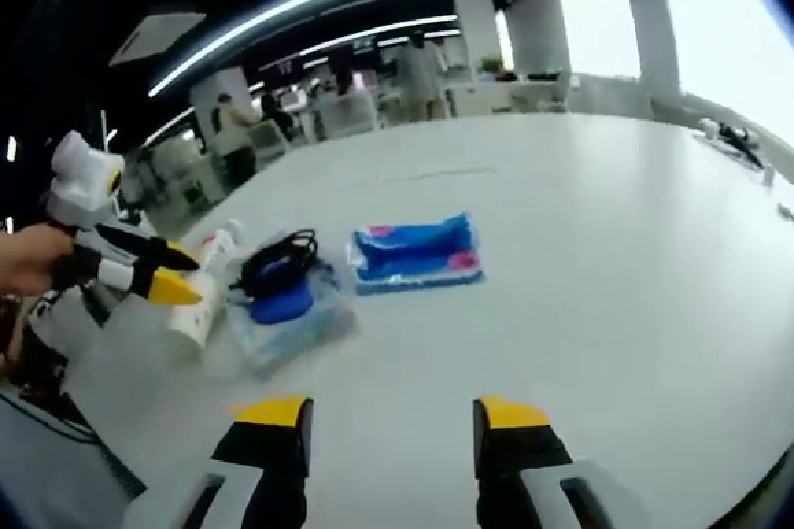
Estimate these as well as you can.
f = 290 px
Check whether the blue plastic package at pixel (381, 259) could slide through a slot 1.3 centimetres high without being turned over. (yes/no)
no

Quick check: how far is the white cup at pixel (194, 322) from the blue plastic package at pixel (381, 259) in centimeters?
20.8 centimetres

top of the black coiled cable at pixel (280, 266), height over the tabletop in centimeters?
2.6 centimetres

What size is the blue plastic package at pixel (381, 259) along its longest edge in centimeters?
13.3 centimetres

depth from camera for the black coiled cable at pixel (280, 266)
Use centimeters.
31.5 centimetres

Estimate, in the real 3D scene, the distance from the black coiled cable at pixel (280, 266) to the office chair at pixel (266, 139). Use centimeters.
278.9 centimetres

